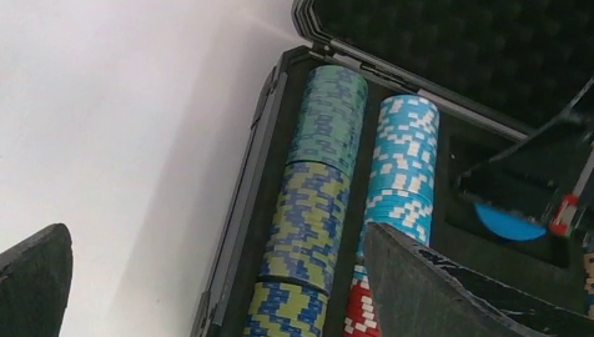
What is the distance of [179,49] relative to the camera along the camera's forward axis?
365 millimetres

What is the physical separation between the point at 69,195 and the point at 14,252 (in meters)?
0.198

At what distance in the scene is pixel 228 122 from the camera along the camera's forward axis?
35.9cm

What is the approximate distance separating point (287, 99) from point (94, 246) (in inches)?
5.59

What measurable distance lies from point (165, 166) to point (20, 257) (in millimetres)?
223

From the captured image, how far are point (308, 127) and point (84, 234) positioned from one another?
5.57 inches

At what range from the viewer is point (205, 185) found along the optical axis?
1.097 feet

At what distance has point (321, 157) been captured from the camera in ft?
0.976

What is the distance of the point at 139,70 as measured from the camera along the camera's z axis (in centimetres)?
34.6

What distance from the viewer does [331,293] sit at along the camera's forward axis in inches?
11.20

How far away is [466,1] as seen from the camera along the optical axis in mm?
380

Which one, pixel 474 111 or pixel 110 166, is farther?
pixel 474 111

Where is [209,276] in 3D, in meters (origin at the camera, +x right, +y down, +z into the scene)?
(-0.051, 0.062, 0.305)

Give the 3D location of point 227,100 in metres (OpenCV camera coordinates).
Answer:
(-0.048, -0.047, 0.365)

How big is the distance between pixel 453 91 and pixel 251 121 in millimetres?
136

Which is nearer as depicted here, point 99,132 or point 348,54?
point 99,132

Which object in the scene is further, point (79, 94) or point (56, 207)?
point (79, 94)

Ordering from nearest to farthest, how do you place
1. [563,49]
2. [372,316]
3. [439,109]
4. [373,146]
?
1. [372,316]
2. [373,146]
3. [439,109]
4. [563,49]

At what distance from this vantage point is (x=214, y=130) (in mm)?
352

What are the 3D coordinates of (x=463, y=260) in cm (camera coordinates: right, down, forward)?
(9.6, 5.4, 32.9)

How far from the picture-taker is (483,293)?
0.099 m

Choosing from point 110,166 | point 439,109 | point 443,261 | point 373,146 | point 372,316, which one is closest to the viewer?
point 443,261

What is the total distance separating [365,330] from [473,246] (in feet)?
0.324
